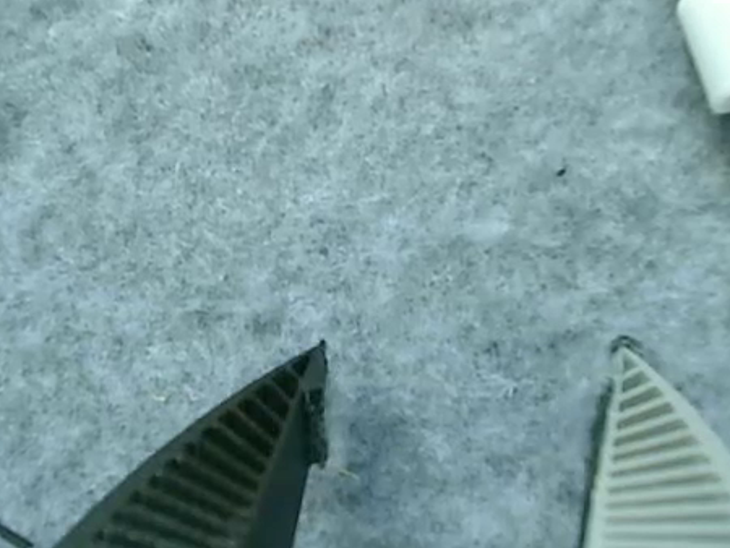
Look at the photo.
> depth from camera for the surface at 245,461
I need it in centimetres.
around 10.2 cm
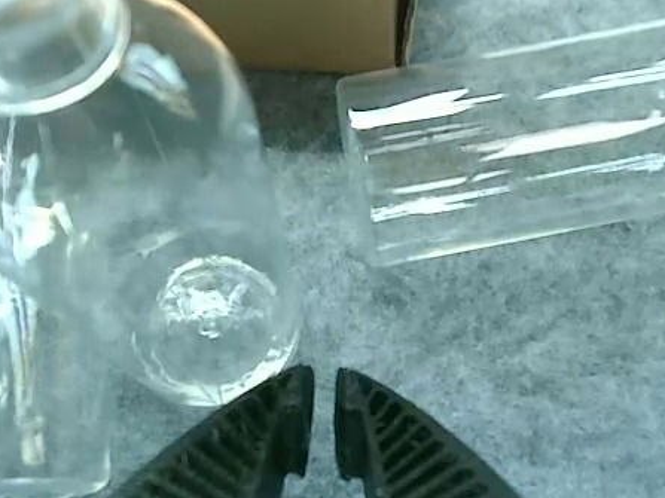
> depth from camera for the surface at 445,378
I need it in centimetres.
around 15.2 cm
